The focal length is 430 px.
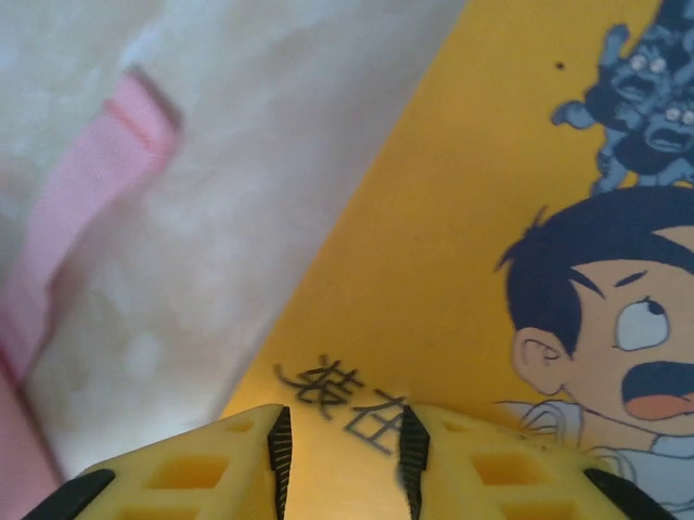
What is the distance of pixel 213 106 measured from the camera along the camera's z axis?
11.6 centimetres

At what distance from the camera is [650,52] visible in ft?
0.246

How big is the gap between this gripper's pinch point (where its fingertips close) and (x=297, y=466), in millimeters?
25

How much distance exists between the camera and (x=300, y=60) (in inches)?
4.14

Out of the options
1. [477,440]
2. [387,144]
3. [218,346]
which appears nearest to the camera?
[477,440]

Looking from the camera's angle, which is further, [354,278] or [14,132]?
[14,132]

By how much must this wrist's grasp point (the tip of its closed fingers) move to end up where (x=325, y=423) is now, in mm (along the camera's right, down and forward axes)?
(-6, 3, 10)

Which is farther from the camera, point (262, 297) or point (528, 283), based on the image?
point (262, 297)

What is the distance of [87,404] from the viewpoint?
14.9 cm

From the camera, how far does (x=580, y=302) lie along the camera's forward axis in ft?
0.268

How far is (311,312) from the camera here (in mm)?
104

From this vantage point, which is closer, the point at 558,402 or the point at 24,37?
the point at 558,402

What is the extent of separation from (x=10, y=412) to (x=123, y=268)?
80 mm

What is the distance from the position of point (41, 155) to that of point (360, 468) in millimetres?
143

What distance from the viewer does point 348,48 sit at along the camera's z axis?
0.100 meters

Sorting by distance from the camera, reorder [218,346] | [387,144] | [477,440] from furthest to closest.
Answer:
[218,346] → [387,144] → [477,440]

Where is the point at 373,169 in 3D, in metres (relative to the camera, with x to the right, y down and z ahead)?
(0.006, -0.022, 0.096)

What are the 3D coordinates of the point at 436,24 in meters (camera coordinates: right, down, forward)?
(0.020, -0.053, 0.093)

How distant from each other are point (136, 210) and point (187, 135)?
0.097 feet

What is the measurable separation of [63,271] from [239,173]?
0.079 m

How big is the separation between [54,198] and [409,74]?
12.4cm

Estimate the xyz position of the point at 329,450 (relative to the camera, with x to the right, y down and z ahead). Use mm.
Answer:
(-4, 45, 104)

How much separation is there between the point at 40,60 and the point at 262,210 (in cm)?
9.7

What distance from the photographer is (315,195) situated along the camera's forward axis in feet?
0.353

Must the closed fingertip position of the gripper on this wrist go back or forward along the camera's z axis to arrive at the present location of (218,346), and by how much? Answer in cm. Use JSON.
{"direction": "forward", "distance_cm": 3.1}

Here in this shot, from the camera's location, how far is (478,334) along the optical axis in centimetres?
8.9

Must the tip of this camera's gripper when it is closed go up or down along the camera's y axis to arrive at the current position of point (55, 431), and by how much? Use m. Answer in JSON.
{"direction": "down", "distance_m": 0.027}
